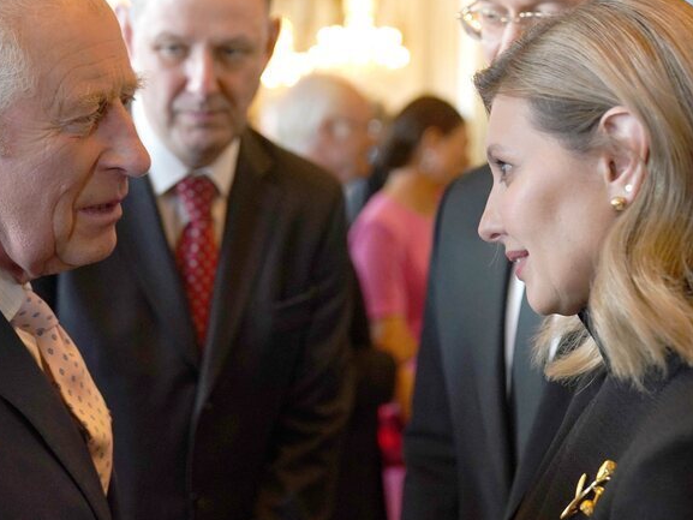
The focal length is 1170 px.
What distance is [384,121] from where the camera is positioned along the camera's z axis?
20.6 feet

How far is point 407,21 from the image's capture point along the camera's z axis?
14613mm

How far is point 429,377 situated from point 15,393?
98cm

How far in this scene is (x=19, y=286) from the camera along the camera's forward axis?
153 centimetres

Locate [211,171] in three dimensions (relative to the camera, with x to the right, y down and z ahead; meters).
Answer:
(-0.27, -0.18, 2.31)

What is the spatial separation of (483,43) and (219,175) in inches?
23.9

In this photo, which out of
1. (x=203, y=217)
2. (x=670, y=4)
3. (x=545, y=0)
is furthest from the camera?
(x=203, y=217)

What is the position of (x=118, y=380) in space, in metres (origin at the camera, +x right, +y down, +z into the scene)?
(-0.41, 0.22, 2.11)

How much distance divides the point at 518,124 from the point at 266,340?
0.96 metres

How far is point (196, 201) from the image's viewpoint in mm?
2280

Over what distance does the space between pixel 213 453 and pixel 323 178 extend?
0.63 m

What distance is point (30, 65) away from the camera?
4.51ft

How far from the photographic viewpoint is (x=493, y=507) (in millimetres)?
1968

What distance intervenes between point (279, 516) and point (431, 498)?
0.31 metres

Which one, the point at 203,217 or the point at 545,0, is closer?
the point at 545,0

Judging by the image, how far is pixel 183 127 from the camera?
2244mm

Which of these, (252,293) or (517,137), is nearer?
(517,137)

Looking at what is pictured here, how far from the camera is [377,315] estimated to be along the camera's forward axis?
3.76 meters

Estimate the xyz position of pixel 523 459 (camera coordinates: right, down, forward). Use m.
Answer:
(0.26, 0.29, 1.71)

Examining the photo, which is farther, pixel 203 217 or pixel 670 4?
pixel 203 217

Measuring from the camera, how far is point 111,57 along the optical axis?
1.46m

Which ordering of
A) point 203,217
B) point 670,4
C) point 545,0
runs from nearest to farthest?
1. point 670,4
2. point 545,0
3. point 203,217

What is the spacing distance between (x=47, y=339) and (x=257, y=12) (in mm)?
953
